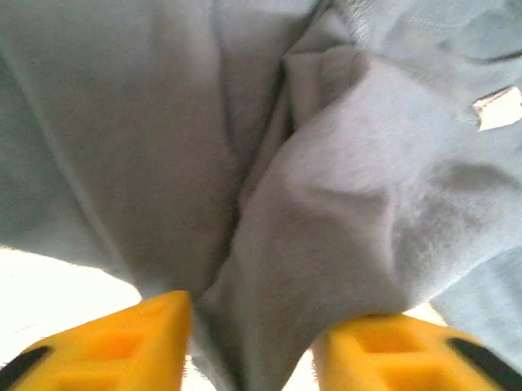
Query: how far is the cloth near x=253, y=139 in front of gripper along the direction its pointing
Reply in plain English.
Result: Looking down the gripper's axis, the fingertips are behind the cloth near x=253, y=139 by 2.6 in.
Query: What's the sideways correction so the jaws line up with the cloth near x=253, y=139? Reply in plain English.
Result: Lining my fingers up with the cloth near x=253, y=139 takes a sideways move of 0.1 in right.
